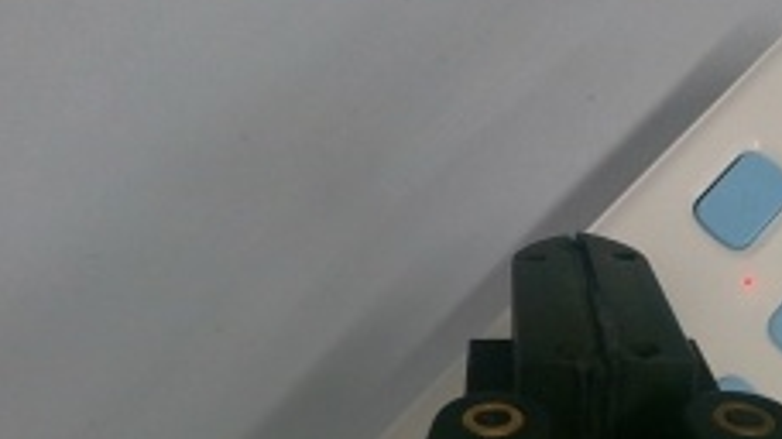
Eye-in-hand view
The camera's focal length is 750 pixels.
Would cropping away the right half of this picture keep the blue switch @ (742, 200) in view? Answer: no
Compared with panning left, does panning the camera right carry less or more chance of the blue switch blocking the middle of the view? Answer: more
